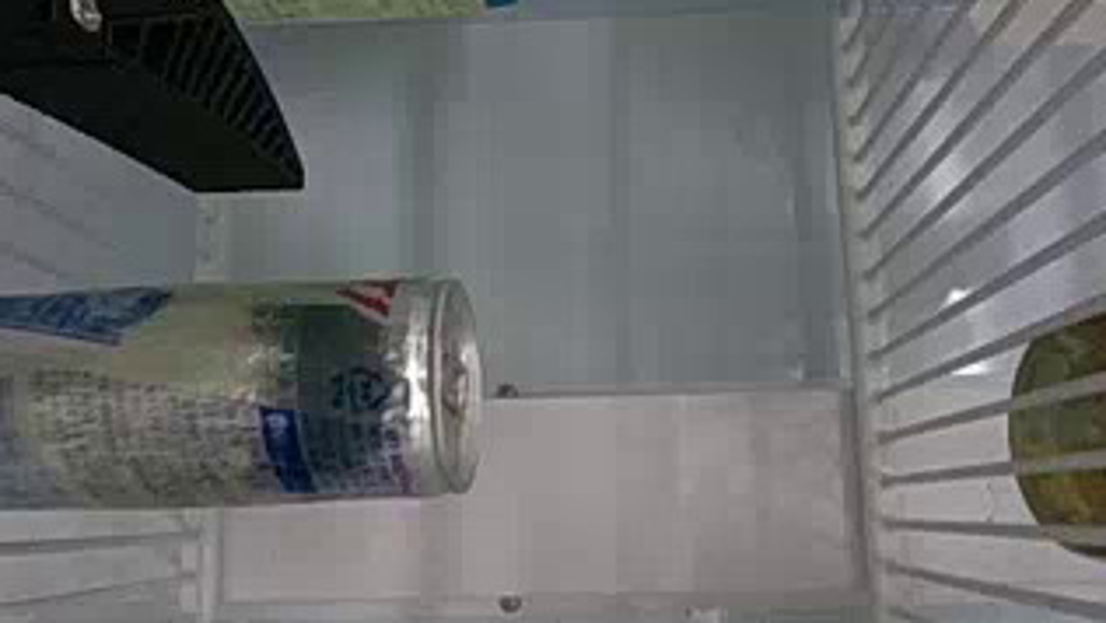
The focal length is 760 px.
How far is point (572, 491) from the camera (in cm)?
32.1
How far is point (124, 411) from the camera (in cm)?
16.0
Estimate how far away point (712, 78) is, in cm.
34.3
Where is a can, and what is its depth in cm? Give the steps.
Location: (204, 393)
Opposite edges: (213, 284), (218, 505)
Size in pixels = √((218 − 213)² + (505 − 284)²) = 221 px
Physical size ≈ 5.0 cm
Depth = focal length × physical size ÷ size in pixels = 760 × 5.0 ÷ 221 = 17.2 cm
